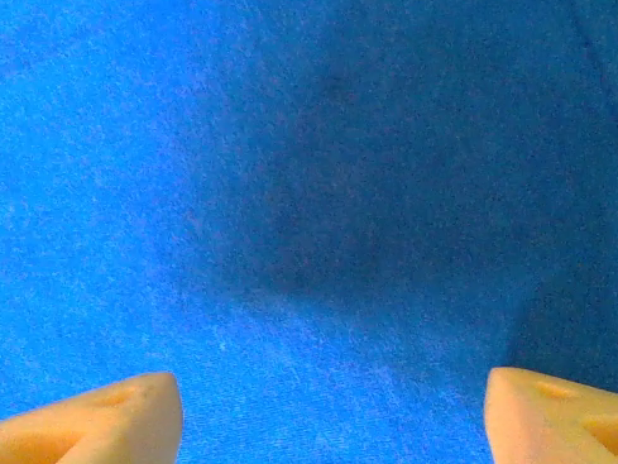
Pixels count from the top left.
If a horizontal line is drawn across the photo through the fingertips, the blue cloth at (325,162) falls above it.
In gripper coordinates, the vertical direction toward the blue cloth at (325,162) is up.
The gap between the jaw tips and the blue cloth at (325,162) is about 5.0 centimetres.
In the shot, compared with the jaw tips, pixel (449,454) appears lower.
